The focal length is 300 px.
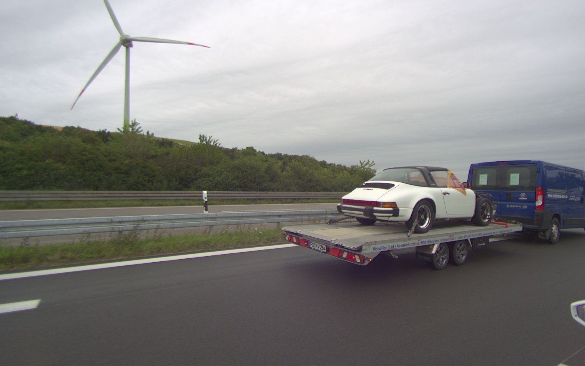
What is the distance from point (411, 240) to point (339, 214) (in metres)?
1.39

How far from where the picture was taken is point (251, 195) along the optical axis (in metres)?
23.1

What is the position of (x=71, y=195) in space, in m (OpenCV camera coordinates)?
(-12.58, 0.57, 16.93)

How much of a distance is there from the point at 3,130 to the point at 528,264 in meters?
29.7

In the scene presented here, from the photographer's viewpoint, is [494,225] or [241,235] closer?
[241,235]

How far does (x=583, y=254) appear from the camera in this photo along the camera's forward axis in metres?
6.70

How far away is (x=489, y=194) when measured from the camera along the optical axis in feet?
25.3

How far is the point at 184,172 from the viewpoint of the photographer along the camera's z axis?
78.0 feet

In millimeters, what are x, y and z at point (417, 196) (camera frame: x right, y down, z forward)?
(2262, 205, 5532)

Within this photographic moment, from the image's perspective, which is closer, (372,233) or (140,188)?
(372,233)

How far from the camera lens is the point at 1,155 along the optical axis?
57.8 ft

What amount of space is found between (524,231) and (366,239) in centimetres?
550

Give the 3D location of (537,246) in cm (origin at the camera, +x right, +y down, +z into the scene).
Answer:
(616, 149, 761)

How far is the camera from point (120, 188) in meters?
18.5

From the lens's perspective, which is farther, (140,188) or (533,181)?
(140,188)

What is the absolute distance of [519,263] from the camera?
5.82m

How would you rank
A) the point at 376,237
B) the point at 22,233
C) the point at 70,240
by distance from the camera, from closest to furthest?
the point at 376,237, the point at 22,233, the point at 70,240

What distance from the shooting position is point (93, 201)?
17.4 meters

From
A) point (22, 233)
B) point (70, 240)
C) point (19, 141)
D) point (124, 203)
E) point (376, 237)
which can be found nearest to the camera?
point (376, 237)

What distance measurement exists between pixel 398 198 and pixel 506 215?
3.91m

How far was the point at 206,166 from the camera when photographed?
2520cm

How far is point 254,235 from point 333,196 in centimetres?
140

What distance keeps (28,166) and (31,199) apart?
3.46 meters
